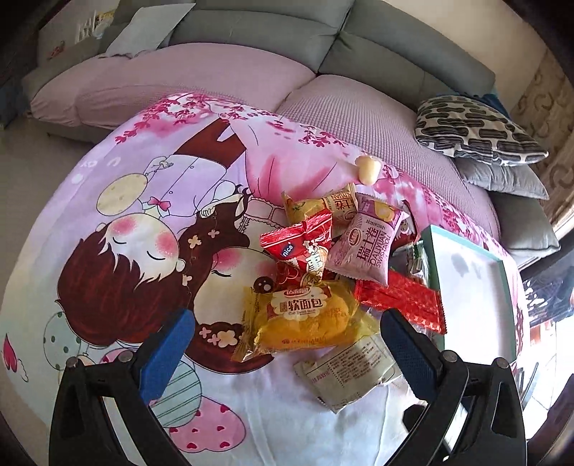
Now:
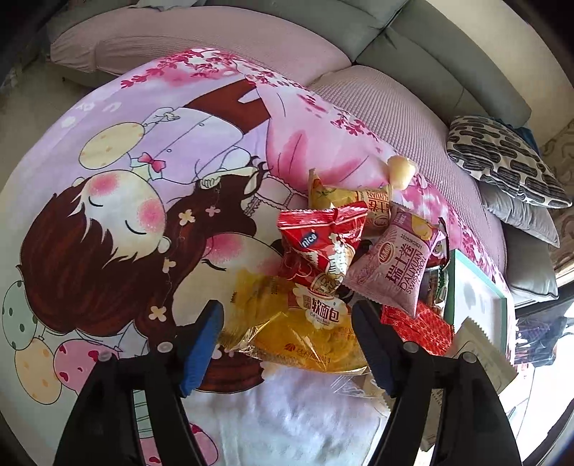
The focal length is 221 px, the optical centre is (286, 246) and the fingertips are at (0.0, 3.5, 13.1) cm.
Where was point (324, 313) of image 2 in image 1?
[306, 305]
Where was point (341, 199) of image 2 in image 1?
[312, 208]
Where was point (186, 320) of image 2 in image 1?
[205, 319]
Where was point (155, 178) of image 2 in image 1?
[164, 215]
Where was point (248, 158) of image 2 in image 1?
[233, 187]
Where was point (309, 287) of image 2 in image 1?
[296, 288]
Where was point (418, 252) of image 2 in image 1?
[382, 232]
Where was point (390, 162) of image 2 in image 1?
[358, 162]
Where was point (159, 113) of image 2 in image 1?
[155, 163]
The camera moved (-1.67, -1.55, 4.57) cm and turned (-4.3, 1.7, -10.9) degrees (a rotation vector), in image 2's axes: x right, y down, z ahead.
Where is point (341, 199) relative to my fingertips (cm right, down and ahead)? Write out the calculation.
Match in image 1: (312, 208)
Lens distortion: small
Without the rotation = (312, 208) rotated by (4.3, -1.7, 10.9) degrees = (314, 196)
Parallax in x = 314 - 341 = -27 px
Pixels from centre = 314 - 286 = 28 px
Depth = (focal length * move right - pixels from centre * move ahead) / parallax = (221 * (-1.67) - 28 * 4.57) / (-27) = (-369.07 - 127.96) / (-27) = -497.03 / (-27) = 18.4 cm
Right of the camera ~ 4.8 cm
Down from the camera ~ -4.1 cm
From the fingertips = (right, down, depth) - fingertips = (4.8, -4.1, 18.4) - (0.0, 3.5, 13.1) = (4.8, -7.6, 5.3) cm
Between the fingers? no
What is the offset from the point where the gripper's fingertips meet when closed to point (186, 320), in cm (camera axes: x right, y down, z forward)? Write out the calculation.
Match in image 1: (205, 319)
Lens distortion: too large to triangulate
Depth ~ 13.7 cm
Right of the camera ~ -6.9 cm
Down from the camera ~ 5.2 cm
From the fingertips = (right, down, depth) - fingertips = (-6.9, 5.2, 13.7) - (0.0, 3.5, 13.1) = (-6.9, 1.7, 0.6) cm
Between the fingers? no
